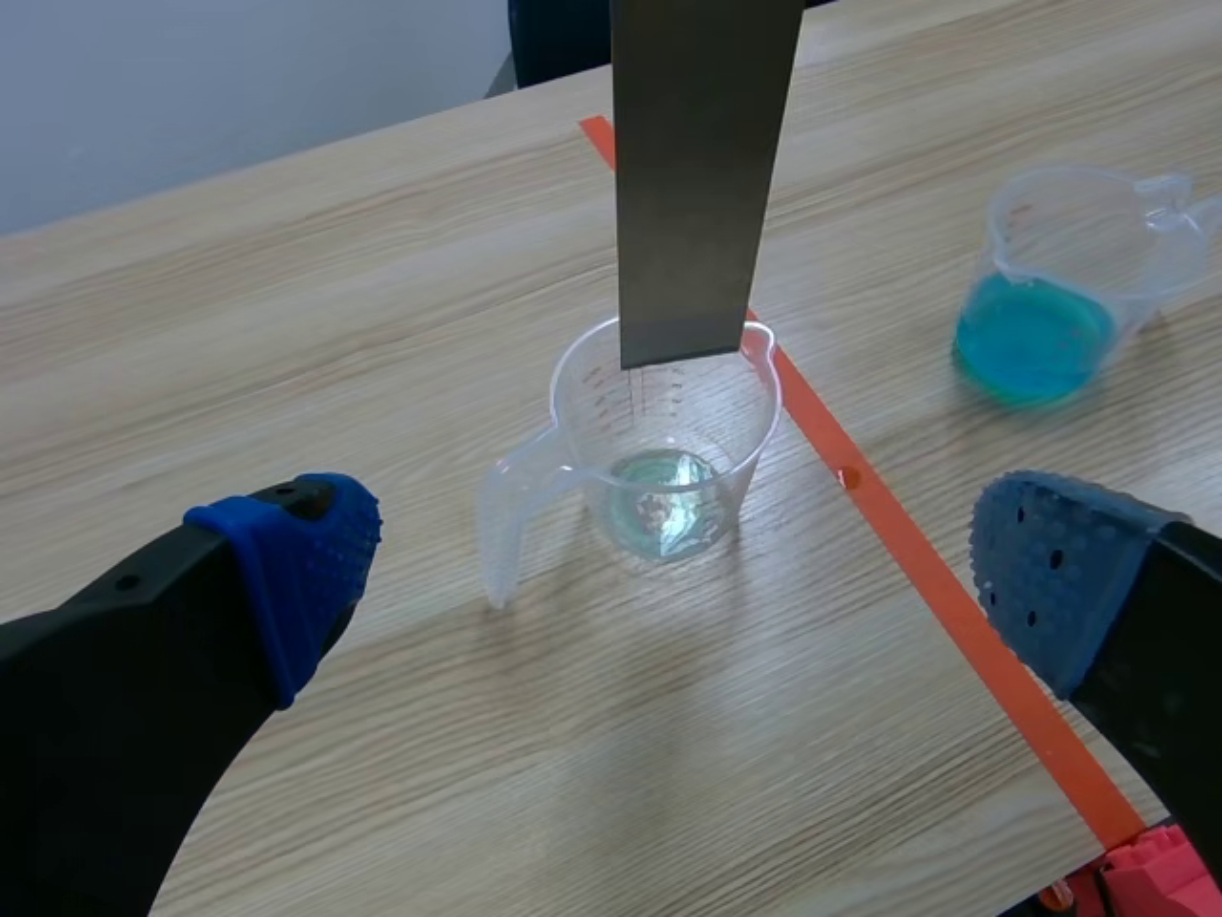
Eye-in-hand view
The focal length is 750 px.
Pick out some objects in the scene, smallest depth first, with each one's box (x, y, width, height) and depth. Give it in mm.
- red plastic object: [1067, 827, 155, 90]; 252 mm
- clear plastic measuring cup: [477, 319, 304, 289]; 384 mm
- clear plastic measuring cup: [957, 166, 265, 235]; 405 mm

